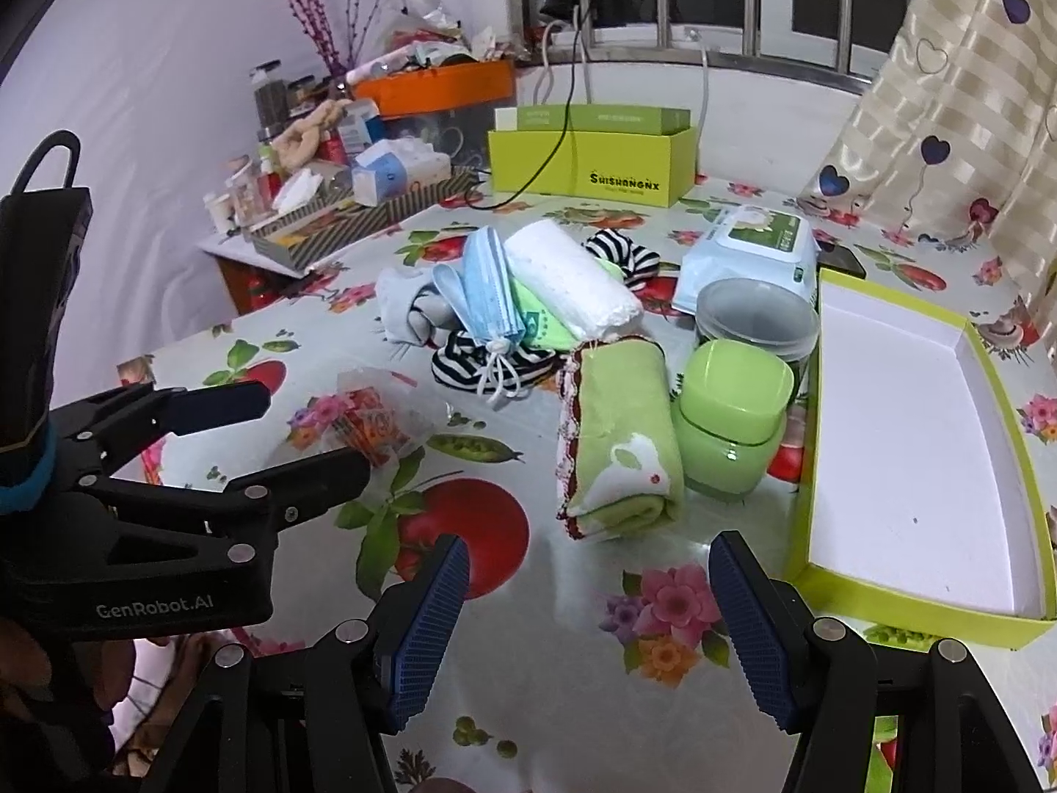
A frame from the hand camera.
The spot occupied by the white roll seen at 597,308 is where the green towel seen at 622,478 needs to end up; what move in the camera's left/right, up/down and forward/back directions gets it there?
left by 8 mm; up by 87 mm; forward by 79 mm
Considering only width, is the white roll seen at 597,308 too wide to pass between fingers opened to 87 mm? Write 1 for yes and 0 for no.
0
